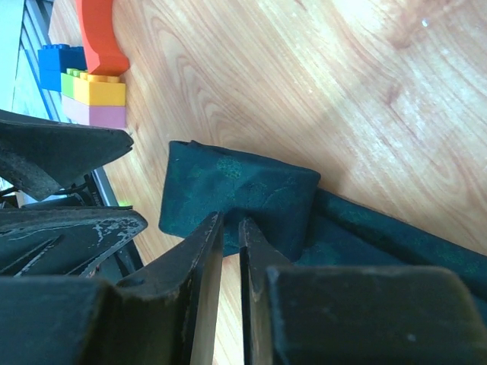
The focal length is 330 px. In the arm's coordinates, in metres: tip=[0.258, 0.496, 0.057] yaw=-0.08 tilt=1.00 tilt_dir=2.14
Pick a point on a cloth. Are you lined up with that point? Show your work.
Cloth: at (326, 231)
Where the gripper would land if it went straight down: (282, 205)
Error right in the picture: about 0.032 m
Error up in the picture: about -0.005 m
Picture right, in the arm's axes = (cos(yaw), sin(yaw)) = (cos(-0.08), sin(-0.08)) = (0.997, -0.080)
Picture up, in the arm's axes = (-sin(yaw), cos(yaw)) = (0.080, 0.997)
Move = error right * picture right + error up * picture up = 0.032 * (0.997, -0.080) + (-0.005) * (0.080, 0.997) = (0.032, -0.008) m
Goal = tip + move = (0.258, 0.496) + (0.032, -0.008) = (0.290, 0.488) m
Length of the move = sqrt(0.032^2 + (-0.008)^2) = 0.033 m
Lined up (within 0.02 m)? 0.033 >= 0.02, so no
